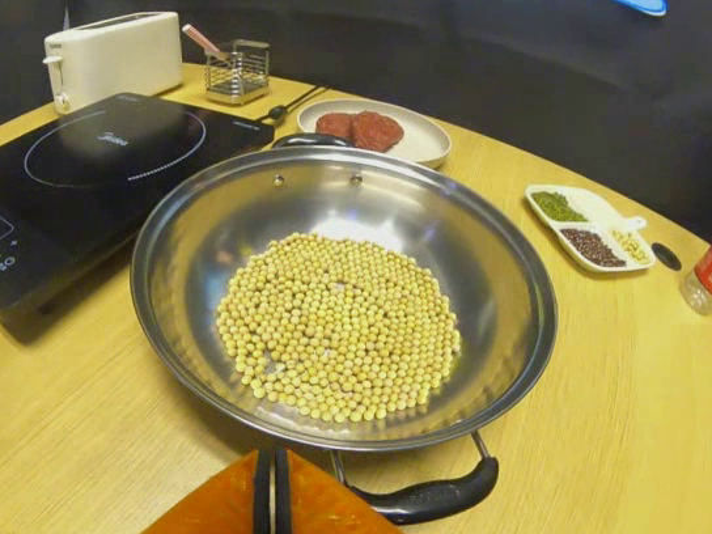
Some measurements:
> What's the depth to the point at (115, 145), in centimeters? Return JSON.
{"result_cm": 35.2}
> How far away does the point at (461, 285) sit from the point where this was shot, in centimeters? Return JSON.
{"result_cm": 32.1}
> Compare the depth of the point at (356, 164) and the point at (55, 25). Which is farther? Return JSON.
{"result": "point at (55, 25)"}
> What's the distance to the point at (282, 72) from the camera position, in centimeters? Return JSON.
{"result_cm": 76.2}
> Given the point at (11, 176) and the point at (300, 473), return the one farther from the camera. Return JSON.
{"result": "point at (11, 176)"}
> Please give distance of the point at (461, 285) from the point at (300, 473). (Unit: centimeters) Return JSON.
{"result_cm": 22.8}
